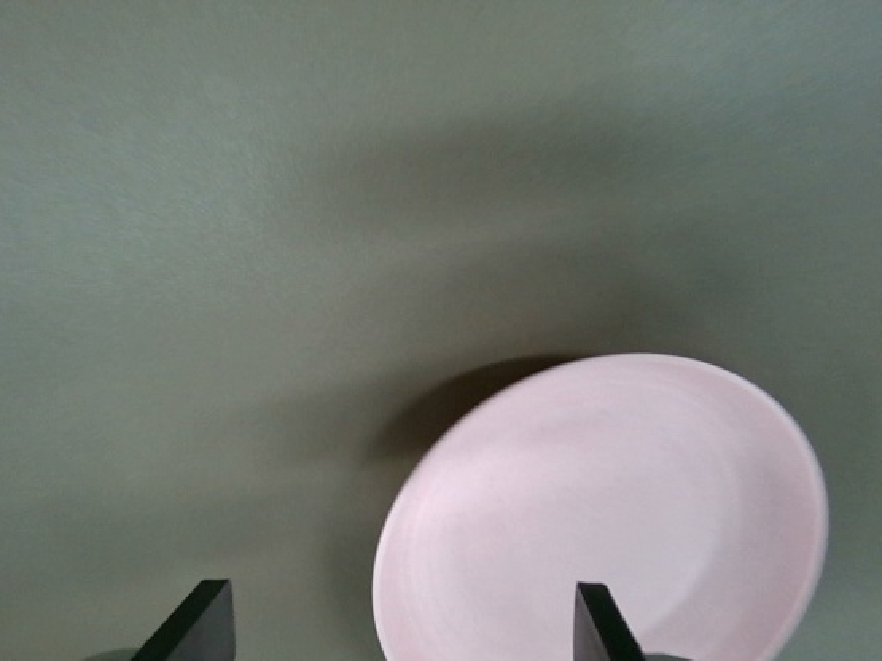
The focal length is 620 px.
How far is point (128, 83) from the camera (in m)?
0.209
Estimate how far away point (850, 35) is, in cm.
23.1
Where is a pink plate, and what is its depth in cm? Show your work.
Pixel: (604, 542)
Edge pixels: (375, 618), (822, 474)
Size in the image = √((822 − 375)² + (618 − 474)²) = 470 px
Real size ≈ 19.7 cm
Depth = focal length × real size ÷ size in the image = 620 × 19.7 ÷ 470 = 26.0 cm
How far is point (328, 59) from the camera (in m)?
0.214
